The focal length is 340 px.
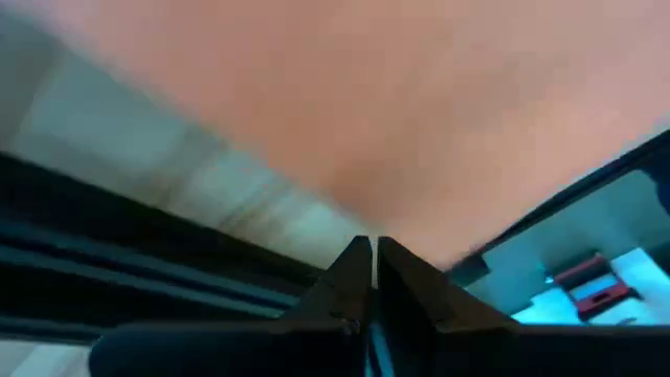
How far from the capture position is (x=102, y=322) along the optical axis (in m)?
0.148

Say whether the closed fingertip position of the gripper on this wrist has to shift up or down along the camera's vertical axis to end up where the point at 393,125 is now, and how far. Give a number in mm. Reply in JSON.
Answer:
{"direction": "up", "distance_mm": 43}

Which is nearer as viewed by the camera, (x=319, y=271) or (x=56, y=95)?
(x=56, y=95)

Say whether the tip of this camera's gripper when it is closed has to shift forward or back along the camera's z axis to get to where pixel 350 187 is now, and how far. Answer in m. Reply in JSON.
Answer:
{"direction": "forward", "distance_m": 0.033}

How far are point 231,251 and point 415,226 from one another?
0.091 m

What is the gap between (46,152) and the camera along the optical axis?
103 millimetres

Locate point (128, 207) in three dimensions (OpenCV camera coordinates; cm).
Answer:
(-7.9, 0.6, 12.7)

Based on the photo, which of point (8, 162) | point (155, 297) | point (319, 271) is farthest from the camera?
point (319, 271)

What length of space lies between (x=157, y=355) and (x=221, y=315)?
0.147 m

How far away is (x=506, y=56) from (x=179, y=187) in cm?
12.2

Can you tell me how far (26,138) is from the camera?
0.099 m

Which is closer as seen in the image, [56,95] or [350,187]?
[56,95]

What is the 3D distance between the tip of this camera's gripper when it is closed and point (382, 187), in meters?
0.043

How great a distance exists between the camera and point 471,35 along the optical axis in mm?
101

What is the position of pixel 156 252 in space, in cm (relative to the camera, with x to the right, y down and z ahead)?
(-6.9, 2.3, 12.9)

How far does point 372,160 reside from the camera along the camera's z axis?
0.133 meters

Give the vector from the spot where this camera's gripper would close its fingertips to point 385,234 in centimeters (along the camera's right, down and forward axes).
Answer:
(1.5, 0.3, 6.5)

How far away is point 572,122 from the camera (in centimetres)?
13.7

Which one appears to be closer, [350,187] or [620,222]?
[350,187]

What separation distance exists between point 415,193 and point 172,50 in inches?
4.30

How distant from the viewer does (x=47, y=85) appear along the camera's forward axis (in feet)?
0.292

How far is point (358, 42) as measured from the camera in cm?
9.6

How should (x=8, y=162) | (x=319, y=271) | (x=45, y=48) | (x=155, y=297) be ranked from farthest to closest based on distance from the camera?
(x=319, y=271) → (x=155, y=297) → (x=8, y=162) → (x=45, y=48)

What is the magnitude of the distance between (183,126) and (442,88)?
0.085 meters

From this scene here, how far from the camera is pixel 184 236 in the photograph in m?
0.139

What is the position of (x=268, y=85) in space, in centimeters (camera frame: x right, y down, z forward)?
(-2.1, -3.2, 10.1)
